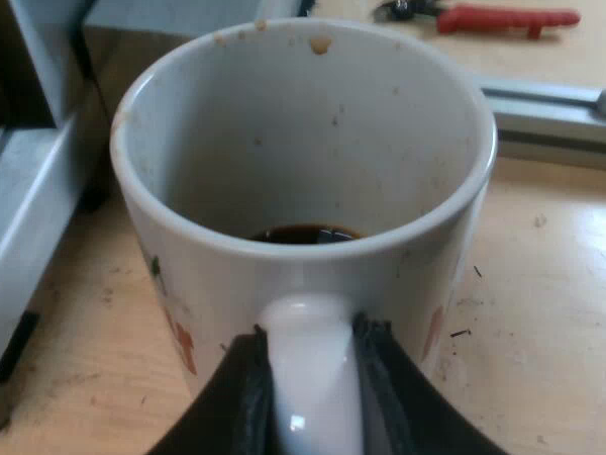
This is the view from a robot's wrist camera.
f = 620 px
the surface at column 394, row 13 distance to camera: 43.8 centimeters
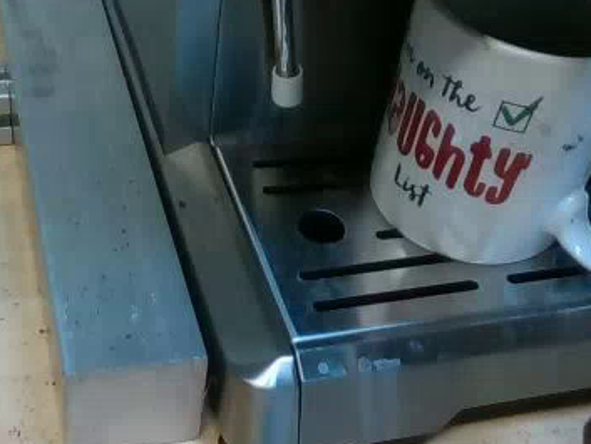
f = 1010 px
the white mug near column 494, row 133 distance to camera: 35.2 centimeters
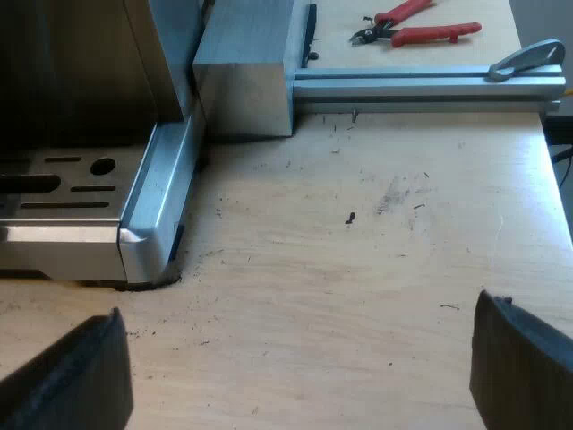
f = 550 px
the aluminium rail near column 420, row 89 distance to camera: 50.9 centimeters
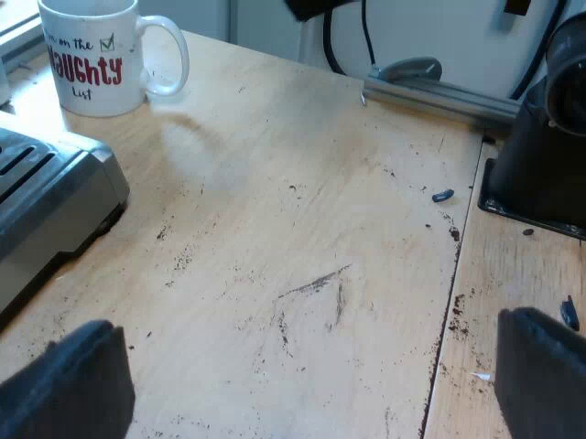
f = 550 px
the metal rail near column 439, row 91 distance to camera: 58.4 centimeters
